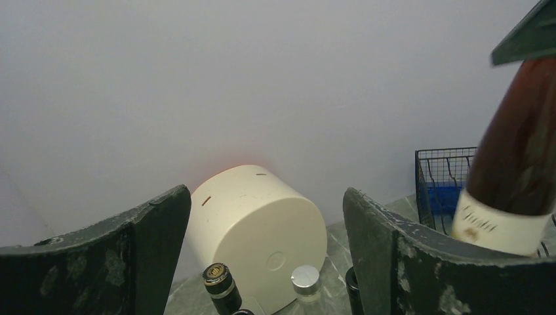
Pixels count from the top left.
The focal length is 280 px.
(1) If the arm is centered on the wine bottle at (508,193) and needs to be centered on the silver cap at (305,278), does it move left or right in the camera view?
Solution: left
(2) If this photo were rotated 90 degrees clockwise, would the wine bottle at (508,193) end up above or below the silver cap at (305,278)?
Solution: below
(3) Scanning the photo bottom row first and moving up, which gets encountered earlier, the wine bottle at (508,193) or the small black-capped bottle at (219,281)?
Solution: the small black-capped bottle
